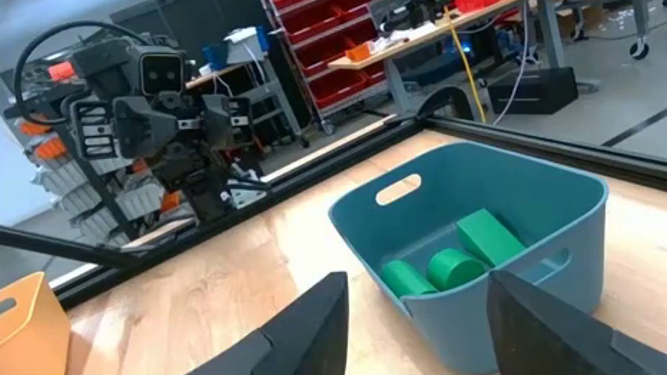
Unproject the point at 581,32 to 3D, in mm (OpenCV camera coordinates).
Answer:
(2211, -1382, 3982)

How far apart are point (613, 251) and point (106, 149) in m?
0.460

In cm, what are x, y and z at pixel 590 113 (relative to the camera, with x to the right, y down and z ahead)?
(149.2, -42.9, 257.8)

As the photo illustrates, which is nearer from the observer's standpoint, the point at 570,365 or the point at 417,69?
the point at 570,365

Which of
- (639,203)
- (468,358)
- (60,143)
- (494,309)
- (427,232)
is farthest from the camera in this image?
(60,143)

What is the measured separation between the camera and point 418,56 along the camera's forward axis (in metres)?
3.199

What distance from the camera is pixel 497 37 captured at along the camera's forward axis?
3.770m

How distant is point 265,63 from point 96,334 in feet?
12.289

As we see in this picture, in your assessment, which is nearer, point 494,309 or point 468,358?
point 494,309

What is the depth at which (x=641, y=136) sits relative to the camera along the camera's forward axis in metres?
2.098

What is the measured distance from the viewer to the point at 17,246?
63.5 cm

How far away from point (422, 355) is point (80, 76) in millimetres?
477

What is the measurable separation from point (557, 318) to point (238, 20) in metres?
4.605

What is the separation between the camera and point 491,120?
3.034m

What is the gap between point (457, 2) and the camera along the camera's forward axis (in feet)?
8.691

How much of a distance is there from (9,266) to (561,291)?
475.8 centimetres

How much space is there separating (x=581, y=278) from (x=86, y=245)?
0.637 metres

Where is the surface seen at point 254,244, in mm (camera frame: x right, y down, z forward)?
(-102, 74, 609)

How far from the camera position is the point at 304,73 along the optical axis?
4017 mm

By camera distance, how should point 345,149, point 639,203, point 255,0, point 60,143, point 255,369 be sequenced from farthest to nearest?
point 255,0 > point 60,143 > point 345,149 > point 639,203 > point 255,369

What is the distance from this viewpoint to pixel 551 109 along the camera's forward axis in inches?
110.68

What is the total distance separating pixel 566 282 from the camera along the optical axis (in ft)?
0.846

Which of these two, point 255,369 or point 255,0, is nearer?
point 255,369
